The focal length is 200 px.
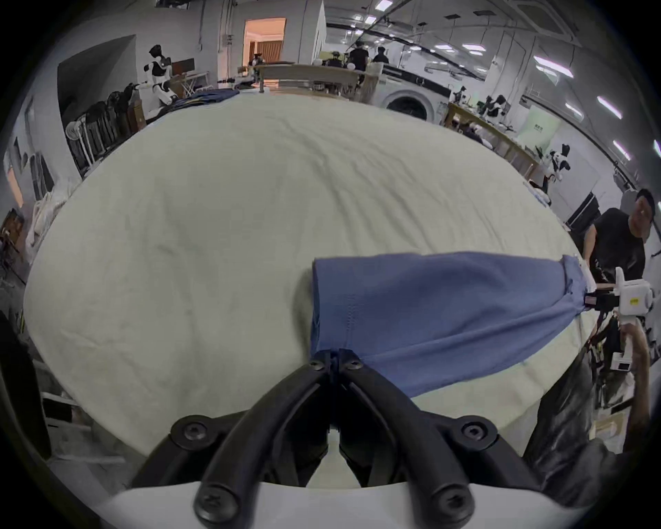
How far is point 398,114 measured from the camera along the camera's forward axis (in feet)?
2.341

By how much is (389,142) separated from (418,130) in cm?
31.5

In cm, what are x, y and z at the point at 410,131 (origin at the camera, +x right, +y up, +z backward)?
(25.6, 42.7, -50.0)

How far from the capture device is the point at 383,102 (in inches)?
42.52

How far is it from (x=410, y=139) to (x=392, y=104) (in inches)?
43.81

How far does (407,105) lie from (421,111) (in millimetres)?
125

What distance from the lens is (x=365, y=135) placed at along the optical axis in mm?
373

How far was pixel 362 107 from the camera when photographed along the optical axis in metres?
0.628

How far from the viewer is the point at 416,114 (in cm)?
114.3

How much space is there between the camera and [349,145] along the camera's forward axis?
1.042ft

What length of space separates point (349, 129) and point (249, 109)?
32.2 centimetres

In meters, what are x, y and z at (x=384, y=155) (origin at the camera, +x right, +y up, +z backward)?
(0.101, 0.205, -0.320)

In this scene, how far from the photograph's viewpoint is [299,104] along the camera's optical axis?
0.517 meters

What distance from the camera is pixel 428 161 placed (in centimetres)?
35.7

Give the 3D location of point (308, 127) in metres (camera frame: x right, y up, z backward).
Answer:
(-0.048, 0.295, -0.353)

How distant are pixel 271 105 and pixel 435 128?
0.719 metres

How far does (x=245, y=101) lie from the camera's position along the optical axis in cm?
51.6
